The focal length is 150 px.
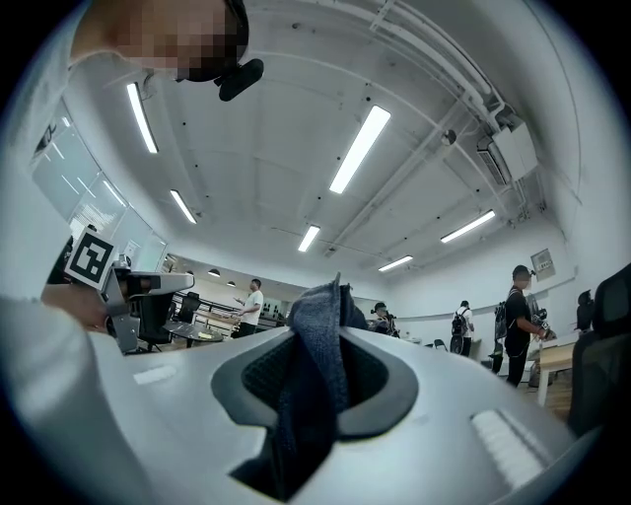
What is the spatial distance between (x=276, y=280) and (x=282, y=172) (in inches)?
122.03

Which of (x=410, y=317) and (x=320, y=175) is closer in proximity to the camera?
(x=320, y=175)

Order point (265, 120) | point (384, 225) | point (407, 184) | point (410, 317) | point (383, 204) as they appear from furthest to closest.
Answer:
point (410, 317) → point (384, 225) → point (383, 204) → point (407, 184) → point (265, 120)

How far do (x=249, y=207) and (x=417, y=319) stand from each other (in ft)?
20.185

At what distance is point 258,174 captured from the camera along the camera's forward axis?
2.829m

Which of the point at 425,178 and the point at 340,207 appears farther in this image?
the point at 340,207

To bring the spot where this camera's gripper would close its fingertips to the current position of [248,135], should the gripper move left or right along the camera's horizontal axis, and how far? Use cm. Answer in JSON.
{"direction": "left", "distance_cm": 117.8}

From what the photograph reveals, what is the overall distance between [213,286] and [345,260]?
6110 millimetres

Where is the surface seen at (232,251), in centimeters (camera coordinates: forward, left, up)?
(432.8, 265.6, 1.1)

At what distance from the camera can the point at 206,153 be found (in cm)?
235.2

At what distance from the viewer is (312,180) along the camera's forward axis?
284.7 cm

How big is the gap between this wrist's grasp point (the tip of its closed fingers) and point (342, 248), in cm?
460.7

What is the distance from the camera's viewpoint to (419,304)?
408.2 centimetres

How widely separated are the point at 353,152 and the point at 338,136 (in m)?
0.929

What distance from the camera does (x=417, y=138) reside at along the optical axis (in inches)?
64.78

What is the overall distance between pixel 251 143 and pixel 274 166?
0.610m

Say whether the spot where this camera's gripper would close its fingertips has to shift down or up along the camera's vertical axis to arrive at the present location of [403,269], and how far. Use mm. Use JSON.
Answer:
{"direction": "down", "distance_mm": 624}

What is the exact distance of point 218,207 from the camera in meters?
3.843

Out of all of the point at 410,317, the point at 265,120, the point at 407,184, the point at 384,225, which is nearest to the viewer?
the point at 265,120

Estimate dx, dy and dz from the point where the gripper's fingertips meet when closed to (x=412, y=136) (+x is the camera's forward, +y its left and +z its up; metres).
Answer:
(1.544, -1.444, 1.766)

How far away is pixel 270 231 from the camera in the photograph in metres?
4.672

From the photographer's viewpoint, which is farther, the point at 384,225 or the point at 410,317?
the point at 410,317

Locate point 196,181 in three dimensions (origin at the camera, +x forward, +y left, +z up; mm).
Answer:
(3017, 3089, 1796)

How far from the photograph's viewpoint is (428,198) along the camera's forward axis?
8.050 ft

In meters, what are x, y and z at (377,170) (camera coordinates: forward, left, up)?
(2.328, -1.077, 1.438)

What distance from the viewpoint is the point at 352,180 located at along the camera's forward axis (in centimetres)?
264.0

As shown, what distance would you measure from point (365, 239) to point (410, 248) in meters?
1.425
